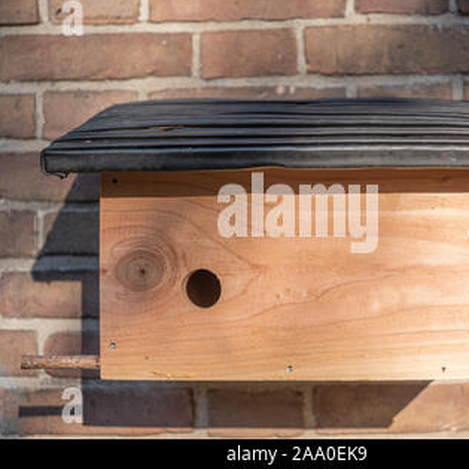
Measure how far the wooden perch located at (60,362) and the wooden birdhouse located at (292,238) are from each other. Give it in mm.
253 mm.
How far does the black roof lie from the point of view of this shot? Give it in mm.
826 mm.
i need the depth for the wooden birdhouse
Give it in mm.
851 mm.
